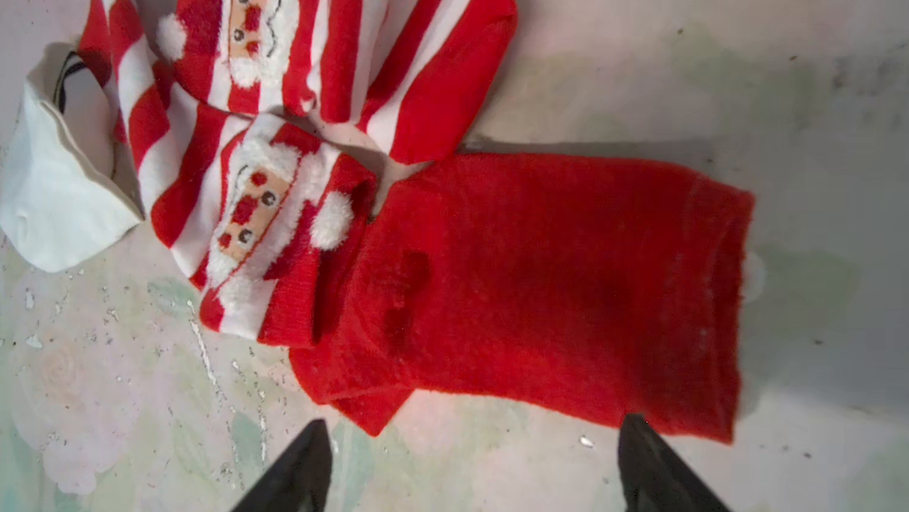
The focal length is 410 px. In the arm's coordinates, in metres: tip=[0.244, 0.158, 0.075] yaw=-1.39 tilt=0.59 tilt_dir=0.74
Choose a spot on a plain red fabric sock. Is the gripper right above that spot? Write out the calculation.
Plain red fabric sock: pixel (545, 279)
Spot straight below the gripper: (511, 364)
Offset right in the picture ≈ 0.011 m
Offset up in the picture ≈ 0.026 m
Picture right, in the arm's axes = (cos(yaw), sin(yaw)) = (cos(-1.39), sin(-1.39)) = (0.180, -0.984)
Picture up, in the arm's axes = (-sin(yaw), cos(yaw)) = (0.984, 0.180)
Move = offset right · picture right + offset up · picture up = 0.011 · (0.180, -0.984) + 0.026 · (0.984, 0.180) = (0.028, -0.006) m
Target = tip + move = (0.244, 0.158) + (0.028, -0.006) = (0.272, 0.152) m
Length of the move = √(0.028² + (-0.006)²) = 0.029 m
Lined up (within 0.02 m)? 0.029 ≥ 0.02, so no
